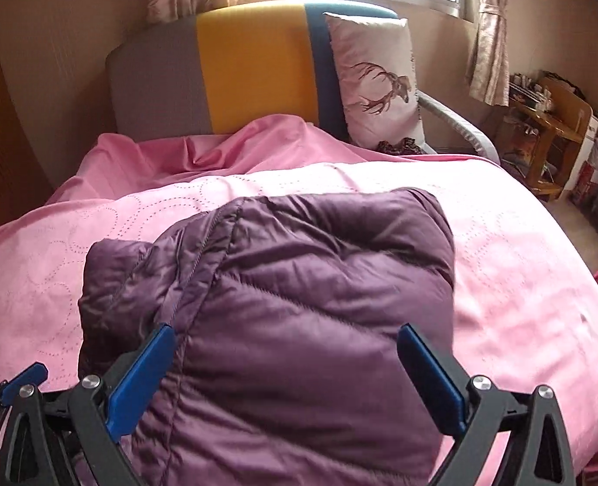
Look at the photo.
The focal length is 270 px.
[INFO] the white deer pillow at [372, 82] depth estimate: 73 cm
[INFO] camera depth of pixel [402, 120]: 80 cm
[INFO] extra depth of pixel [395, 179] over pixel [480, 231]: 8 cm
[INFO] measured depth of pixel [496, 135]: 129 cm
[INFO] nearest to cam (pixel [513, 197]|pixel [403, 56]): Pixel [513, 197]
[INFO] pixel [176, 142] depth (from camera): 82 cm
